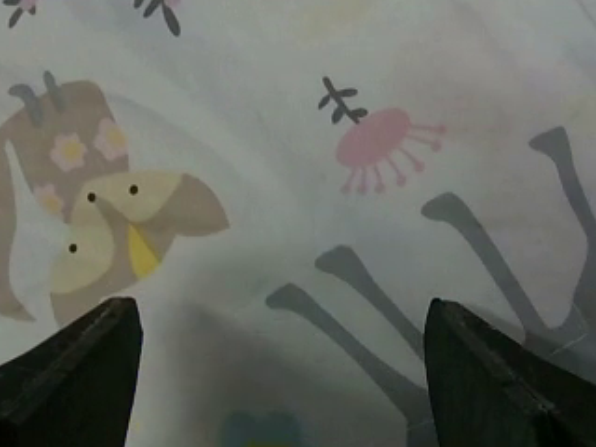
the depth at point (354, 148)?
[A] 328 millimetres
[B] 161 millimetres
[B]

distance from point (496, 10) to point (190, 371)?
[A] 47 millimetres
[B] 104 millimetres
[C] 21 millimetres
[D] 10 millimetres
[B]

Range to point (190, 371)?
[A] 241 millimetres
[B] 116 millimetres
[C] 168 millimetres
[C]

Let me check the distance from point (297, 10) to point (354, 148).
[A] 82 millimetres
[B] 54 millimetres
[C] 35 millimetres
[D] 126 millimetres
[C]

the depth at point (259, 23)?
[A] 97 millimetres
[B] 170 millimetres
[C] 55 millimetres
[B]

